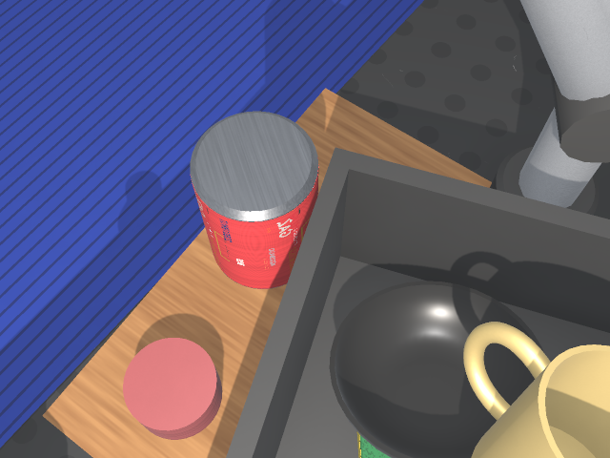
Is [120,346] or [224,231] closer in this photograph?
[224,231]

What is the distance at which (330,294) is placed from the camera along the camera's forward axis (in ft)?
1.565

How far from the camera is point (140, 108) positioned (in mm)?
1382

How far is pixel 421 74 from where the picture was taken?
56.3cm

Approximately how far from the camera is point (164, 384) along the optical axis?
1.385 feet

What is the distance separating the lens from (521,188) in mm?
474

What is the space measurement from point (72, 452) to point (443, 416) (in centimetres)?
22.8

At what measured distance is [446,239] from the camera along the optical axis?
42.1 cm

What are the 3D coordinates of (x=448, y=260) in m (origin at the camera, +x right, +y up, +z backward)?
(0.091, -0.020, -0.443)

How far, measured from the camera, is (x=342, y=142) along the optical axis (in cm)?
53.5

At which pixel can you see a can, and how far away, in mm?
(255, 195), 389 mm

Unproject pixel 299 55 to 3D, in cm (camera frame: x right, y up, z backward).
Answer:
(-1.1, 35.5, -143.8)

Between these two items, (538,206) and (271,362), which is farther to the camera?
(538,206)

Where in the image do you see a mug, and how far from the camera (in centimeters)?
[565, 399], 34.3 centimeters

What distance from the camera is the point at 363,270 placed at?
0.485m

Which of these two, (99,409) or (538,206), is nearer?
(538,206)

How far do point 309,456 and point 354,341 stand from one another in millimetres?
77

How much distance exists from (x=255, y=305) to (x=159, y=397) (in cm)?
9.3

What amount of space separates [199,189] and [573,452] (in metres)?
0.241
